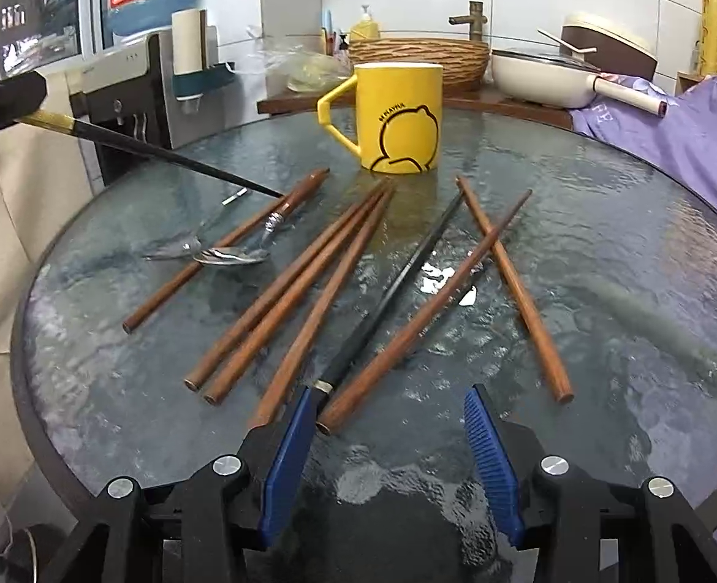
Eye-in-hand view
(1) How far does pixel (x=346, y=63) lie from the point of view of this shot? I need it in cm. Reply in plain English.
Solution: The z-distance from the camera to pixel (x=346, y=63) is 100.0 centimetres.
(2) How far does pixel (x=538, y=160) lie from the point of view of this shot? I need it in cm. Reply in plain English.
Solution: The z-distance from the camera to pixel (x=538, y=160) is 39.7 centimetres.
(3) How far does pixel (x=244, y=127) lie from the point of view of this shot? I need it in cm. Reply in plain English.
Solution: The z-distance from the camera to pixel (x=244, y=127) is 60.8 centimetres.
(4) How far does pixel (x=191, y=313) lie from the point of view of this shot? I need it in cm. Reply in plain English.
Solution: The z-distance from the camera to pixel (x=191, y=313) is 19.8 centimetres.
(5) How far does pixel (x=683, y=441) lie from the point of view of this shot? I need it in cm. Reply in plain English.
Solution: The z-distance from the camera to pixel (x=683, y=441) is 10.6 centimetres.
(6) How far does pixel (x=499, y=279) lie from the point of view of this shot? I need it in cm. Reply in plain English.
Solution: The z-distance from the camera to pixel (x=499, y=279) is 20.7 centimetres.
